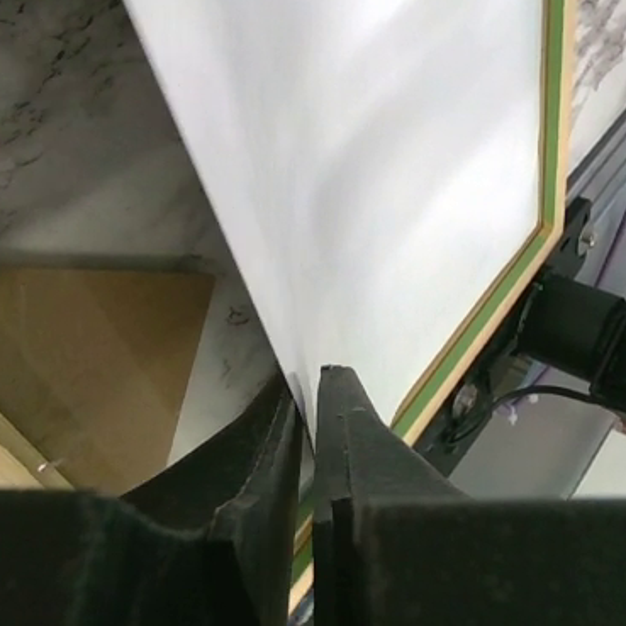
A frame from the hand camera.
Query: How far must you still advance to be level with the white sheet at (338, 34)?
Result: 5.0 inches
